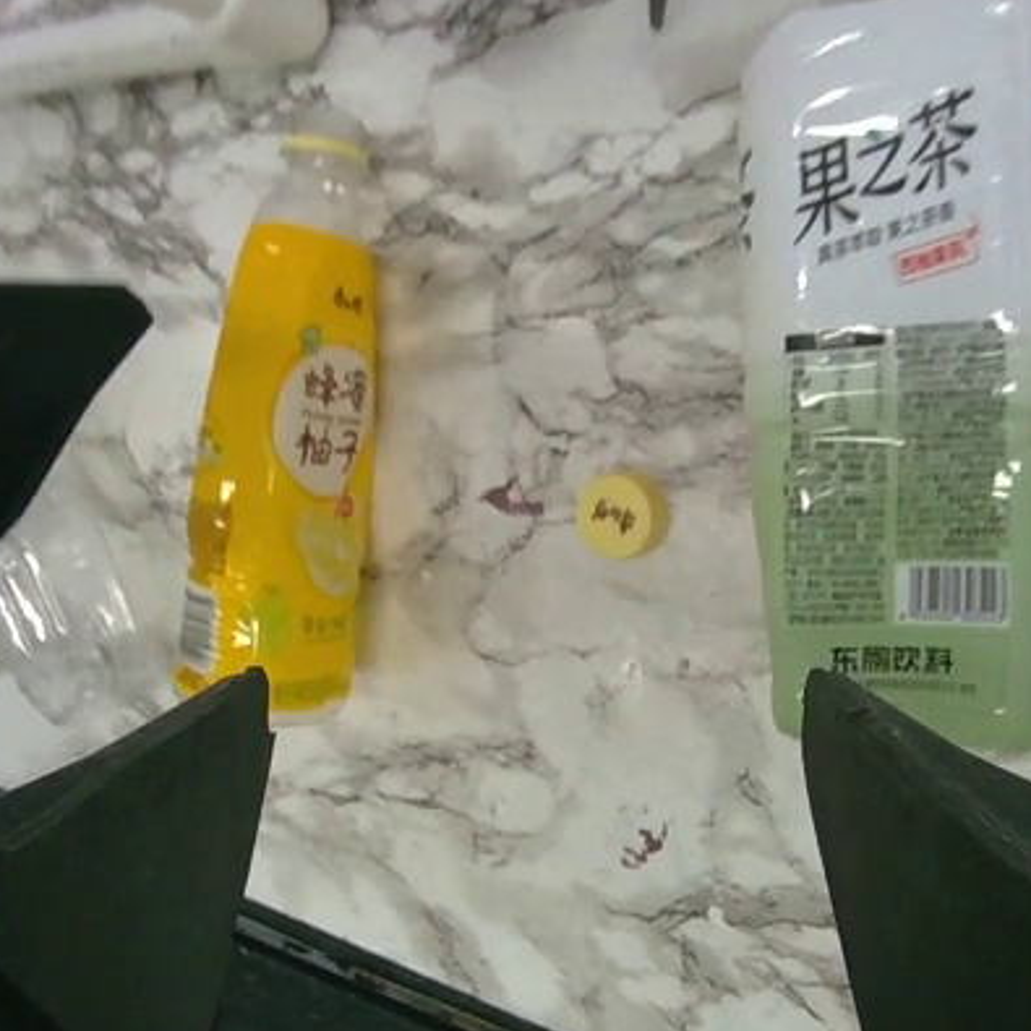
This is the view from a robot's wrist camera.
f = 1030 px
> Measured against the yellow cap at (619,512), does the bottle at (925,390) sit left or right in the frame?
right
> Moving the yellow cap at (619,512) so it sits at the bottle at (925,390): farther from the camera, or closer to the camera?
closer
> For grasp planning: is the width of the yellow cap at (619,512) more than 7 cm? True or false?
false
